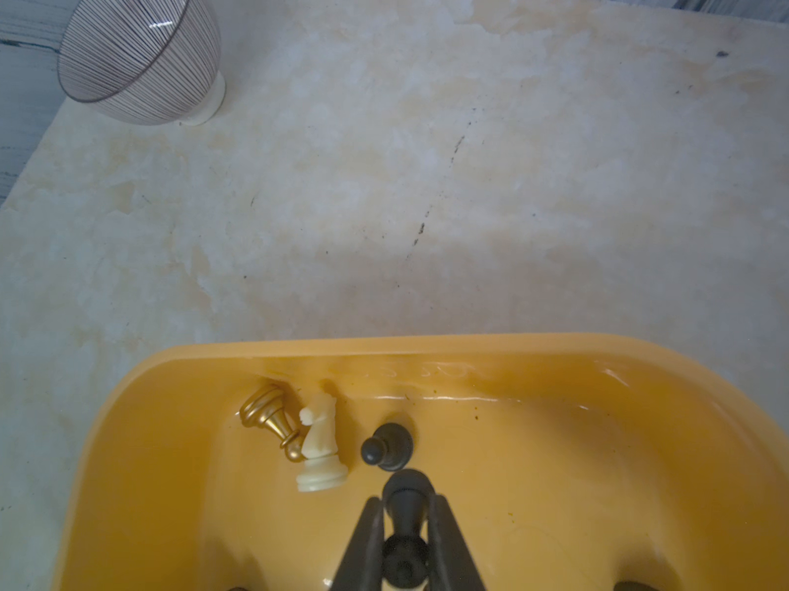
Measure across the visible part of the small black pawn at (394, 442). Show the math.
Actual size ≈ 2.3 cm
Opposite edges: (373, 465), (407, 430)
Size in pixels = √((407 - 373)² + (465 - 430)²) = 49 px
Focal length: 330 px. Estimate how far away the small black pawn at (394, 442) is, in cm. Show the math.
Distance from the camera = focal length · actual size / size in pixels = 330 · 2.3 / 49 = 15.5 cm
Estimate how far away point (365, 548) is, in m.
0.07
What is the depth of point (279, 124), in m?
0.24
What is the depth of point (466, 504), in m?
0.15
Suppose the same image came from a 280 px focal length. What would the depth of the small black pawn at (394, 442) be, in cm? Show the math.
Distance from the camera = focal length · actual size / size in pixels = 280 · 2.3 / 49 = 13.1 cm
